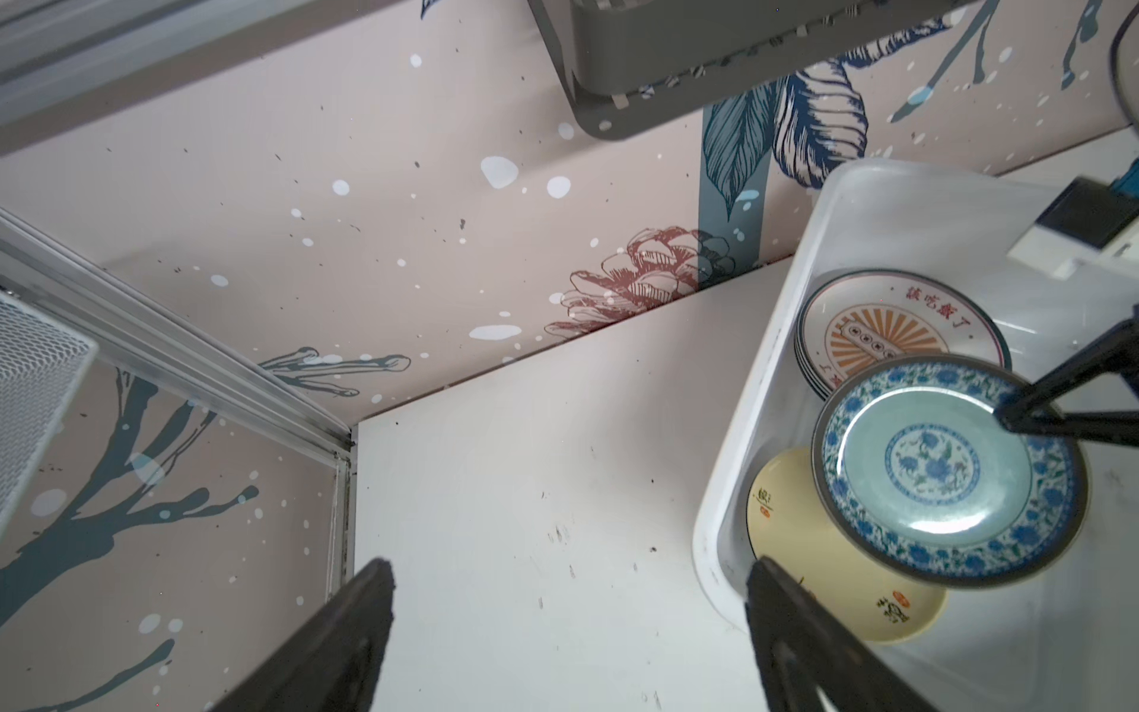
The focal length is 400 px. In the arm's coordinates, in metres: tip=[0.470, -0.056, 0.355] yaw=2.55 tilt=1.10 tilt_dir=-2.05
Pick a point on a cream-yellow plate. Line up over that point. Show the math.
Cream-yellow plate: pixel (887, 606)
Spot straight below the gripper: (642, 634)
Error right in the image ≈ 0.201 m
Error up in the image ≈ 0.013 m
Image right, in the arm's axes = (cos(yaw), sin(yaw)) = (cos(2.55), sin(2.55)) = (-0.830, 0.558)
Image up, in the arm's axes = (-sin(yaw), cos(yaw)) = (-0.558, -0.830)
Move = error right × image right + error up × image up = 0.201 × (-0.830, 0.558) + 0.013 × (-0.558, -0.830) = (-0.174, 0.101) m
Goal = tip + move = (0.470, -0.056) + (-0.174, 0.101) = (0.296, 0.045) m
Length of the move = √((-0.174)² + 0.101²) = 0.201 m
Lined up before moving (within 0.02 m)? 0.201 ≥ 0.02, so no
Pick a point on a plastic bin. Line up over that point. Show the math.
Plastic bin: pixel (1034, 644)
Spot straight below the gripper: (642, 634)
Error right in the image ≈ 0.298 m
Error up in the image ≈ -0.011 m
Image right, in the arm's axes = (cos(yaw), sin(yaw)) = (cos(2.55), sin(2.55)) = (-0.830, 0.558)
Image up, in the arm's axes = (-sin(yaw), cos(yaw)) = (-0.558, -0.830)
Move = error right × image right + error up × image up = 0.298 × (-0.830, 0.558) + (-0.011) × (-0.558, -0.830) = (-0.241, 0.175) m
Goal = tip + move = (0.470, -0.056) + (-0.241, 0.175) = (0.229, 0.119) m
Length of the move = √((-0.241)² + 0.175²) = 0.298 m
Lined up before moving (within 0.02 m)? 0.298 ≥ 0.02, so no
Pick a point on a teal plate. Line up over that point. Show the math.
Teal plate: pixel (958, 500)
Spot straight below the gripper: (642, 634)
Error right in the image ≈ 0.236 m
Error up in the image ≈ 0.067 m
Image right, in the arm's axes = (cos(yaw), sin(yaw)) = (cos(2.55), sin(2.55)) = (-0.830, 0.558)
Image up, in the arm's axes = (-sin(yaw), cos(yaw)) = (-0.558, -0.830)
Move = error right × image right + error up × image up = 0.236 × (-0.830, 0.558) + 0.067 × (-0.558, -0.830) = (-0.233, 0.076) m
Goal = tip + move = (0.470, -0.056) + (-0.233, 0.076) = (0.237, 0.020) m
Length of the move = √((-0.233)² + 0.076²) = 0.245 m
Lined up before moving (within 0.02 m)? 0.245 ≥ 0.02, so no
